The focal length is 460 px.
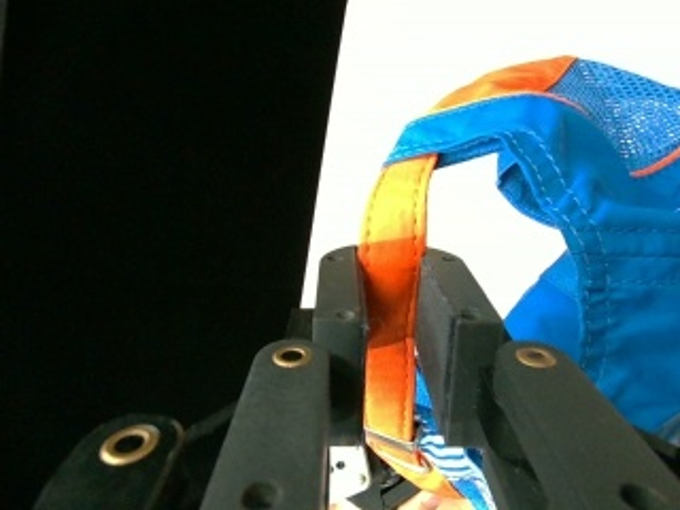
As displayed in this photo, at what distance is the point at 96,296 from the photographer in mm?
1077

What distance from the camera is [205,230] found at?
1198 millimetres

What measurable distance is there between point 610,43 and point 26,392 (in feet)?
3.99

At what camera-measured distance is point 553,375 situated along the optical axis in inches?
2.64

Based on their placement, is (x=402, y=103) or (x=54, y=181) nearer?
(x=402, y=103)

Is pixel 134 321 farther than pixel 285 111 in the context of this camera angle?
No

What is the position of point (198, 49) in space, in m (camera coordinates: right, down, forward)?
(-0.340, -0.495, 1.116)

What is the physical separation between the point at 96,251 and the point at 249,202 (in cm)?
39.2

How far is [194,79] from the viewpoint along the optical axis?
1121 mm

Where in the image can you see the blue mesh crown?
(642,117)

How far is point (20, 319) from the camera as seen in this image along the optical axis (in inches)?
39.11

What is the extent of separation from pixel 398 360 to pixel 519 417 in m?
0.06

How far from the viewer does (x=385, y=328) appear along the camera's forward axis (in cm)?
11.7

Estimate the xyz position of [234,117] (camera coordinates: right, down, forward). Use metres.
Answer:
(-0.270, -0.354, 1.195)

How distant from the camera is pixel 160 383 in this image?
3.940ft

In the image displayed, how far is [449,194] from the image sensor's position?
0.45 metres

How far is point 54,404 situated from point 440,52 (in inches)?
43.75

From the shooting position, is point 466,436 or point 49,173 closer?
point 466,436
